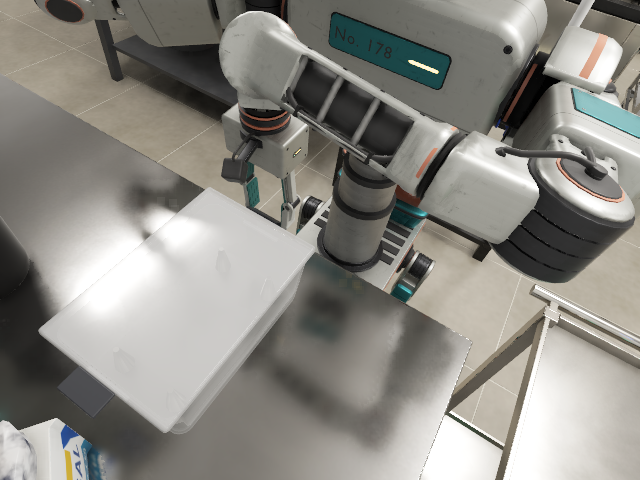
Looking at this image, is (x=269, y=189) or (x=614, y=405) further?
(x=269, y=189)

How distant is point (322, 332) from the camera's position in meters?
0.674

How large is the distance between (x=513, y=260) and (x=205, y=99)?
98.49 inches

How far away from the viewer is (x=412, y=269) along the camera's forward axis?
4.174ft

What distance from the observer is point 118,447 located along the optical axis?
534 millimetres

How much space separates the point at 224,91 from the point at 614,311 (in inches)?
87.53

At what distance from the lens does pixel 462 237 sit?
2043mm

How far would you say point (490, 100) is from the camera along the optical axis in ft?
2.031

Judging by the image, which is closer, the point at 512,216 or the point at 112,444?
the point at 512,216

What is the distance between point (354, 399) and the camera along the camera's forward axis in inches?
24.06

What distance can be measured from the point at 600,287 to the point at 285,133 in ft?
6.695

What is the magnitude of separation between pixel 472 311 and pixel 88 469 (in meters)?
1.580

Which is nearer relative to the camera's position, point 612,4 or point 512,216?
point 512,216

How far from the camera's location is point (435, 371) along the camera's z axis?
655 millimetres

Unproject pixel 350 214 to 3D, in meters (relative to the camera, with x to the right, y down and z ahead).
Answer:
(0.074, -0.062, 0.986)

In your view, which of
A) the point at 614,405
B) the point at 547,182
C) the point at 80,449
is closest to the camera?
the point at 547,182

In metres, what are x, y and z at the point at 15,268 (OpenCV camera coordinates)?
(-0.482, 0.045, 0.641)

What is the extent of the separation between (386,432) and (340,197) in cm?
57.0

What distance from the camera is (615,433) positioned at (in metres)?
0.677

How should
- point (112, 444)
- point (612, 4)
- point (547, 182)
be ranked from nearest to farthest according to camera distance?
point (547, 182), point (112, 444), point (612, 4)

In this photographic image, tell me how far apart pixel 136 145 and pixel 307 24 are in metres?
1.773

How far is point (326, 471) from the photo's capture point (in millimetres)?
546

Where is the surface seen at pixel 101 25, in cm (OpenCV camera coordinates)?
(-122.3, -120.1, 226.4)
